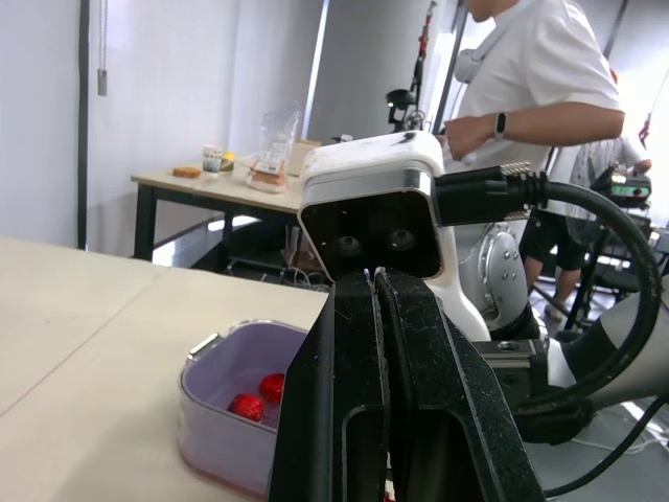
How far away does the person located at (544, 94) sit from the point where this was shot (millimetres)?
The person located at (544, 94) sits about 902 mm away.
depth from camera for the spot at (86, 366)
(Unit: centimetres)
Roughly 41.5 cm.
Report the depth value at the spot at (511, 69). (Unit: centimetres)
93.5 cm from the camera.
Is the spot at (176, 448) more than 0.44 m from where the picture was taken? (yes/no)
No
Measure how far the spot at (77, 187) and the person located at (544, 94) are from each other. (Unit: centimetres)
~118.6 cm
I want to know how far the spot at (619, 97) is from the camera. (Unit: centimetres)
87.0 cm.
